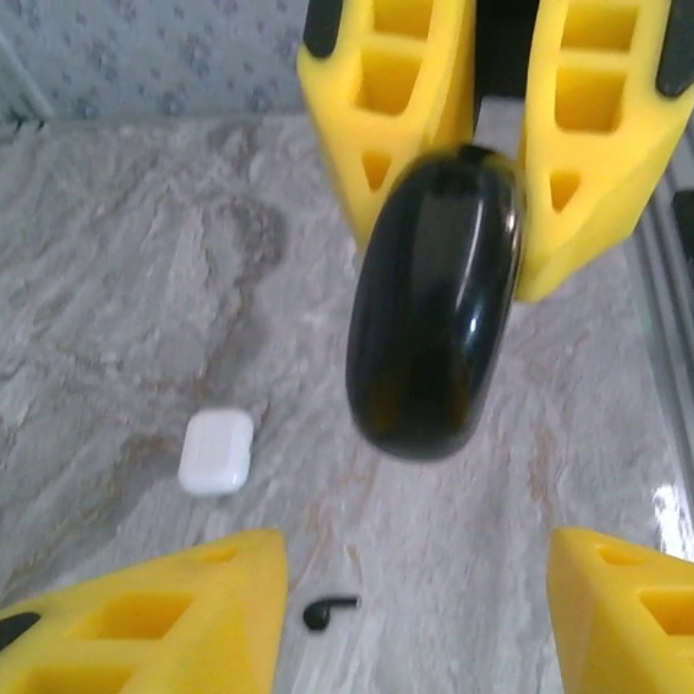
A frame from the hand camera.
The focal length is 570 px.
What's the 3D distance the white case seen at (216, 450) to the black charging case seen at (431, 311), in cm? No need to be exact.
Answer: approx 33 cm
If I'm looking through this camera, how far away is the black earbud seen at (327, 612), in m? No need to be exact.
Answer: The camera is 0.32 m from the black earbud seen at (327, 612).
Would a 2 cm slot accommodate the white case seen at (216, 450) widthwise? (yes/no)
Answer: No
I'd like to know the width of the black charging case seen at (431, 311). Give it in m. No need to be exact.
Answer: That'd be about 0.02 m.
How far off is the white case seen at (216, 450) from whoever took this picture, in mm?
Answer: The camera is 365 mm from the white case seen at (216, 450).
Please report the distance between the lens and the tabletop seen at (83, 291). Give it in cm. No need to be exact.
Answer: Around 49 cm.
